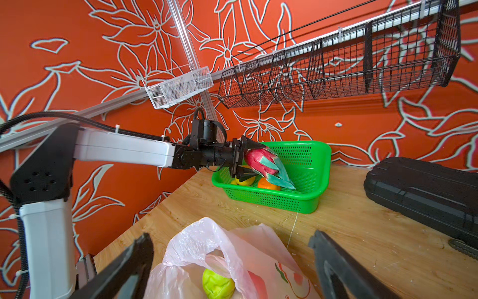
> How far is the pink plastic bag near (258, 280) from where the fingertips are?
a: 4 inches
b: 2 inches
c: 16 inches
d: 8 inches
d
> I want to know the distance between the gripper fingertips and the pink-red dragon fruit near (263, 160).
a: 17 inches
b: 32 inches
a
